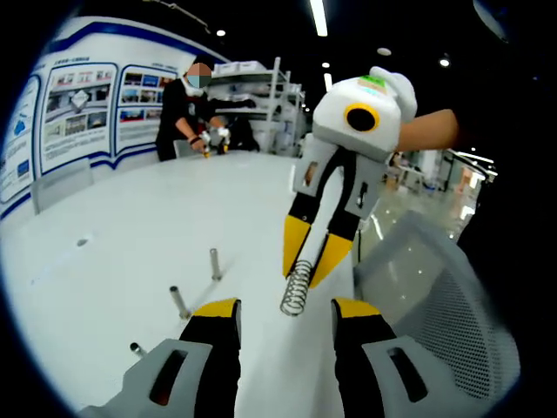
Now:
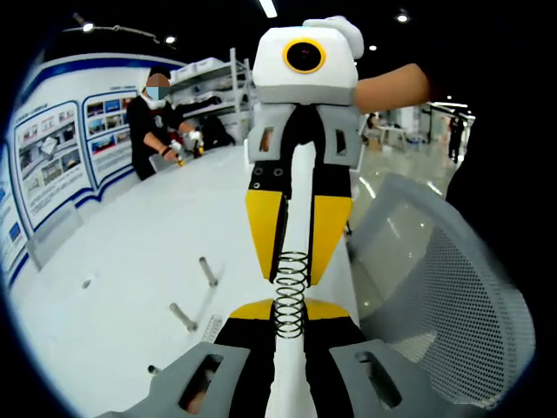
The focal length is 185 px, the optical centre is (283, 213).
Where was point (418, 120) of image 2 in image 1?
[438, 167]
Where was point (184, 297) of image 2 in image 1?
[186, 283]
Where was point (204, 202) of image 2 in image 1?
[221, 198]
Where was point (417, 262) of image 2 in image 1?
[419, 297]
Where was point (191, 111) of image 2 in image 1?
[225, 108]
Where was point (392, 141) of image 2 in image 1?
[409, 183]
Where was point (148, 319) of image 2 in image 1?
[141, 295]
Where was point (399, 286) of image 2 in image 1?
[397, 316]
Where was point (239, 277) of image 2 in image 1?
[245, 277]
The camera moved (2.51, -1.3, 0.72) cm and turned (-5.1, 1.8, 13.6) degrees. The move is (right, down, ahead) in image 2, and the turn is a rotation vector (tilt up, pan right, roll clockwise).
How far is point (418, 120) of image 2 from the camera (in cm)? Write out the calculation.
Match in image 1: (438, 167)
Lens distortion: too large to triangulate
Estimated depth ≈ 416.0 cm
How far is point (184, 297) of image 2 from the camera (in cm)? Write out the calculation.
Match in image 1: (186, 283)
Lens distortion: too large to triangulate
Estimated depth ≈ 25.2 cm
